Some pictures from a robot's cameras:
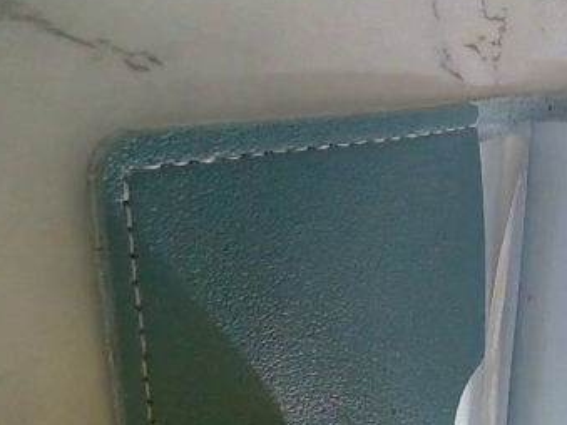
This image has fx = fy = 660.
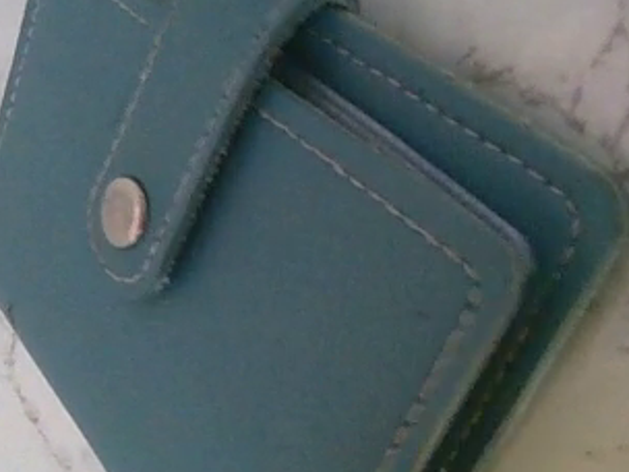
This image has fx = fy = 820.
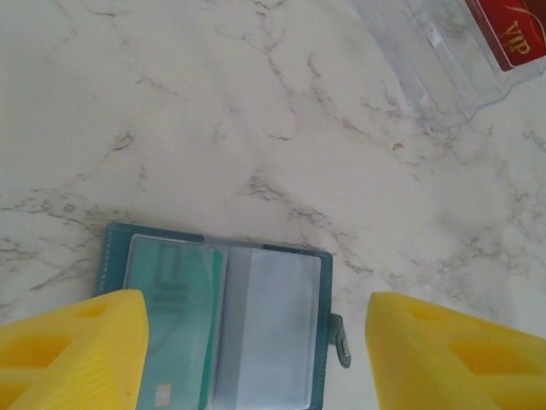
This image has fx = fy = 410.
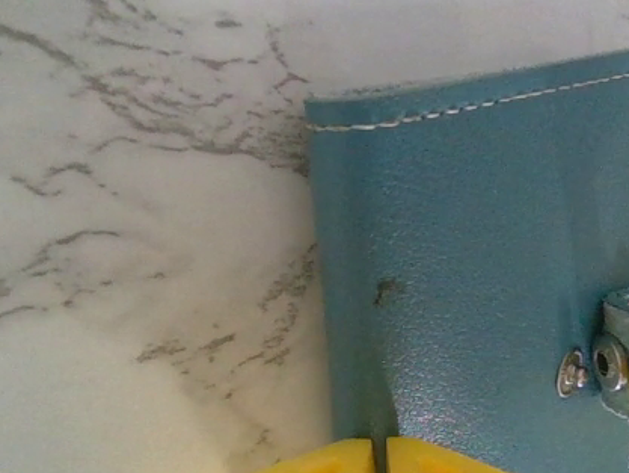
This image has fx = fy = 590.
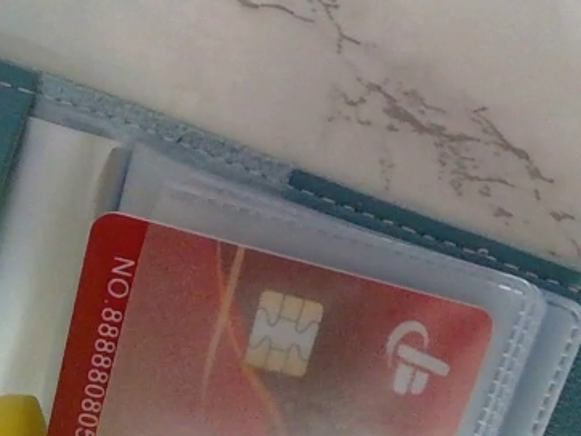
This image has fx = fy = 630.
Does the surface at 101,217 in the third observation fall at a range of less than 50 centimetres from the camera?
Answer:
Yes.
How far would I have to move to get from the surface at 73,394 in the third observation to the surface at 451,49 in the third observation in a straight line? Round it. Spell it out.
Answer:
Forty-four centimetres.
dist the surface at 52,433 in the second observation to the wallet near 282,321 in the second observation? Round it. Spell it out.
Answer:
Eleven centimetres.
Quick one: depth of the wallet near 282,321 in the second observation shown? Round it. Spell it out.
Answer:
Ten centimetres.
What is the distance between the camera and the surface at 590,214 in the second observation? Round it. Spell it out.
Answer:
Eight centimetres.
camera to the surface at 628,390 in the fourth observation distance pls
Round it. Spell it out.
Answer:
Ten centimetres.
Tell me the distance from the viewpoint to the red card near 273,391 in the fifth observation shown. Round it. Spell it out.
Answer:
Nine centimetres.
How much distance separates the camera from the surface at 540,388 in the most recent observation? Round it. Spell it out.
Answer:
Nine centimetres.
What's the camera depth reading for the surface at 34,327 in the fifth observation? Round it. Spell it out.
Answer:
Eleven centimetres.
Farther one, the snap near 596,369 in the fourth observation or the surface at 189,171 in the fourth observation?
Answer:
The snap near 596,369 in the fourth observation.
